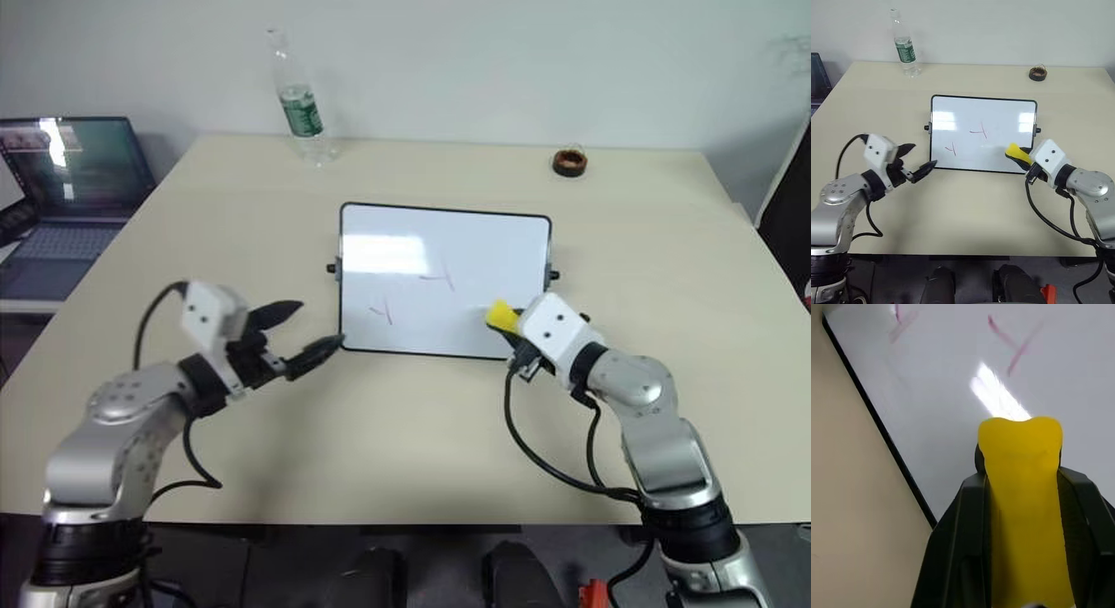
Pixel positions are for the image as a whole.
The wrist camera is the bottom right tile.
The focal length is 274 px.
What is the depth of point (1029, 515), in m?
0.09
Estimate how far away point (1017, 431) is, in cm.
10.1
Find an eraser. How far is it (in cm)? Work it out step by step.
Pixel: (1024, 496)
Opposite edges: (1019, 421), (1032, 602)
Apparent size = √((1032 − 1019)² + (602 − 421)²) = 181 px
Physical size ≈ 6.1 cm
Distance = focal length × physical size ÷ apparent size = 274 × 6.1 ÷ 181 = 9.2 cm
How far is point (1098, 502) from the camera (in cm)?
7.2
